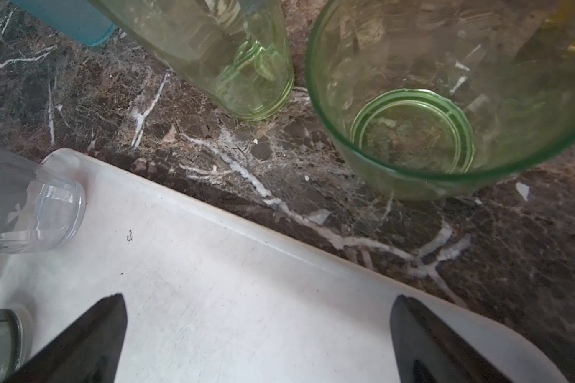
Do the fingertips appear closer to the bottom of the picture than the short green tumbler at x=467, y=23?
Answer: yes
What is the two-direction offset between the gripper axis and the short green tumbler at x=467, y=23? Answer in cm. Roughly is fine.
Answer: 9cm right / 8cm up
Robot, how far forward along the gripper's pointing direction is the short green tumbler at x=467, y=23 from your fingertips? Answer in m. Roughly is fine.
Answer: 0.07m
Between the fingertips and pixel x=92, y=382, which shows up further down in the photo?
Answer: pixel x=92, y=382
